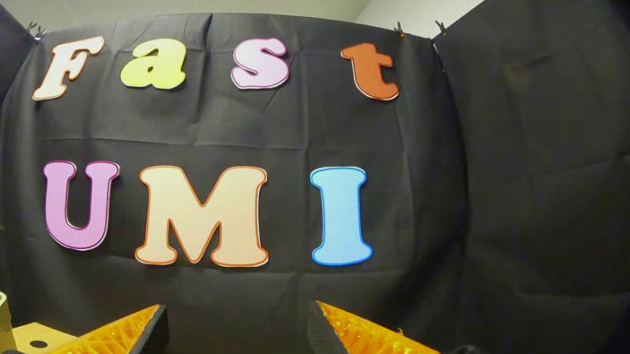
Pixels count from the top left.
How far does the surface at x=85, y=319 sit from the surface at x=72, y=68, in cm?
95.6 centimeters.
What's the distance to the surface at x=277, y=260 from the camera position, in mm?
677 millimeters.
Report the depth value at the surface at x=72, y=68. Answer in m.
0.707 meters.
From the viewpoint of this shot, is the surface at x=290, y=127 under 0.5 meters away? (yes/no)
No.
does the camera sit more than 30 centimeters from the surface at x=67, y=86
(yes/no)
Yes.
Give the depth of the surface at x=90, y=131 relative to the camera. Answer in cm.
67.5 centimeters.
